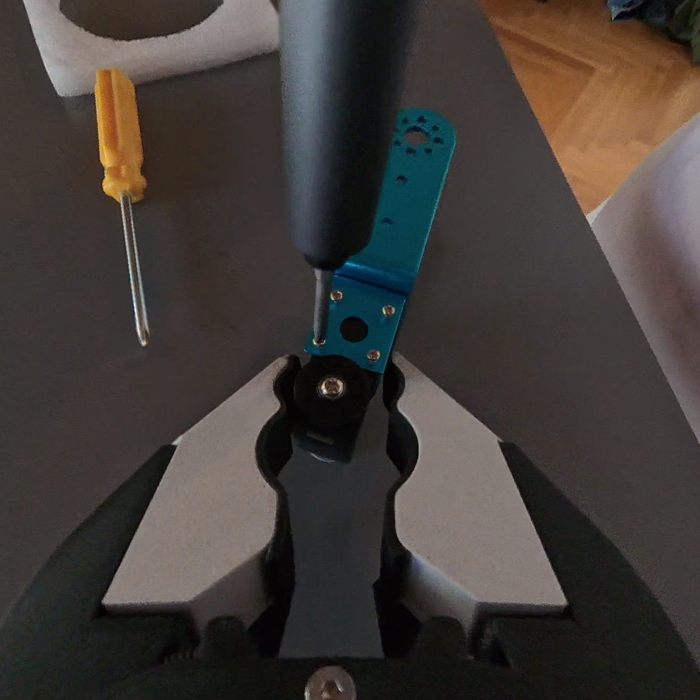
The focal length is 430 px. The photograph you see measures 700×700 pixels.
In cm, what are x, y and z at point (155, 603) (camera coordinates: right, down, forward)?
(-2.9, 3.8, 5.9)

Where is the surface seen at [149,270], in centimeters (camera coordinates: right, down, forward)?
(-8.5, -3.2, 18.3)

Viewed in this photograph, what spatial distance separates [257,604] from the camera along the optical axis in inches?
2.68

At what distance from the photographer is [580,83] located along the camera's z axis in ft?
6.505

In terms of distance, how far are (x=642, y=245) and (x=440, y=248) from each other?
12.4cm

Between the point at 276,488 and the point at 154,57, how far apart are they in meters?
0.236

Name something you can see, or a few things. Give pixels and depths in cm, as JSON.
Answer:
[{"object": "blue metal bracket", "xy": [391, 252], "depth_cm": 12.0}, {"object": "yellow-handled screwdriver", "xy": [122, 175], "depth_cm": 18.6}, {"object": "black servo", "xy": [330, 406], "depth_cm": 11.1}]

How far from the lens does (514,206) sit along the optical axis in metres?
0.212

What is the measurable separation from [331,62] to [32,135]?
22.5 cm

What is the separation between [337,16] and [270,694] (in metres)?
0.078

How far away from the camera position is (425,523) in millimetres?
73

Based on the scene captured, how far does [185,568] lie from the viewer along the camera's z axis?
2.54 inches

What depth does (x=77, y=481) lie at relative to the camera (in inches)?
5.64

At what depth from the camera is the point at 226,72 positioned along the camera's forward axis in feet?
0.785

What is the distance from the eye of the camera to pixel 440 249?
0.198 meters
